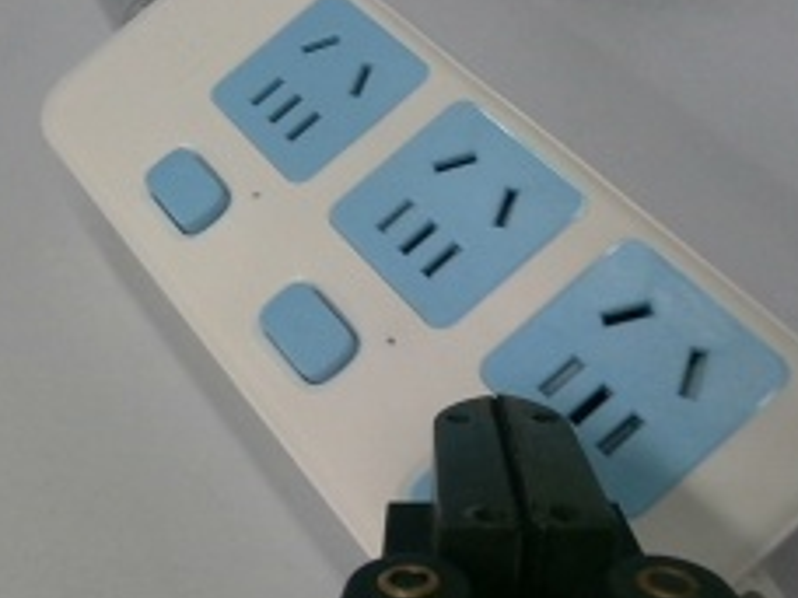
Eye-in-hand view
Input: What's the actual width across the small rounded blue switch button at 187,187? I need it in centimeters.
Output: 1.1 cm
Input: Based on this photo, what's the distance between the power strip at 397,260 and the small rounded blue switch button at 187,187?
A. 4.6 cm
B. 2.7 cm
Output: A. 4.6 cm
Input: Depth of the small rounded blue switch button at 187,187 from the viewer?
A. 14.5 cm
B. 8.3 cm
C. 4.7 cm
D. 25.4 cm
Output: A. 14.5 cm
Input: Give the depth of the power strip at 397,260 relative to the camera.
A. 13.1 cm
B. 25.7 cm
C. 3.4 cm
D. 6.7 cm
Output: A. 13.1 cm
